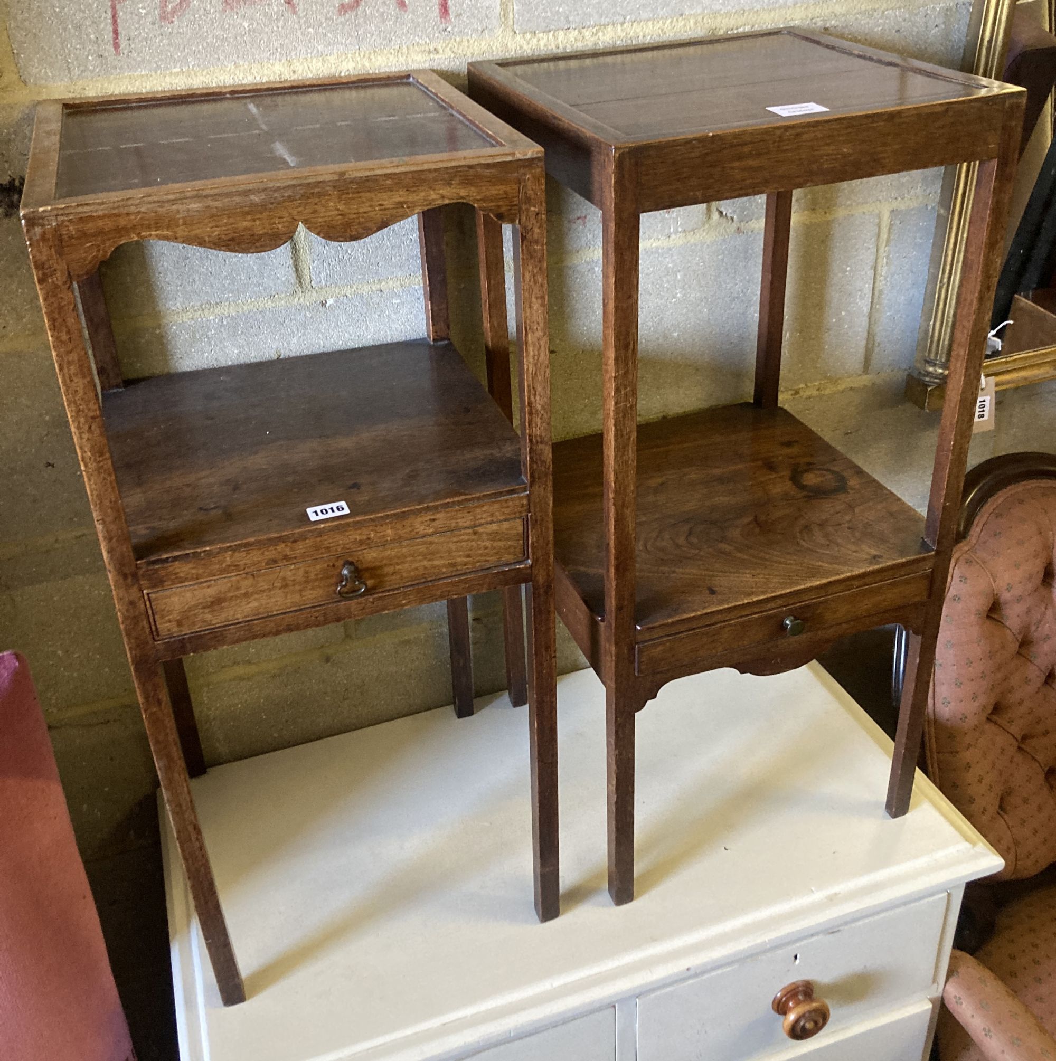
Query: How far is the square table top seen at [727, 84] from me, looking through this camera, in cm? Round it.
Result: 151 centimetres
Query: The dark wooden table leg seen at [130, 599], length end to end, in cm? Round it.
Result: 64 centimetres
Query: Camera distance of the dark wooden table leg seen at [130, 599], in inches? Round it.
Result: 54 inches
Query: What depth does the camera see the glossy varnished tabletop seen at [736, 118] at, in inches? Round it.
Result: 55 inches
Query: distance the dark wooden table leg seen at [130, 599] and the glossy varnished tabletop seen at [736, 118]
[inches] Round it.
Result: 25 inches
